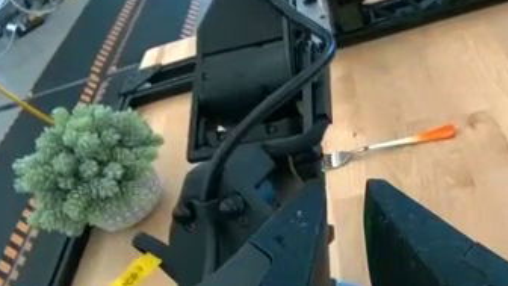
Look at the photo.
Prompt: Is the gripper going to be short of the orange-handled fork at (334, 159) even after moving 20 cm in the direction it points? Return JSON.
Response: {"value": true}

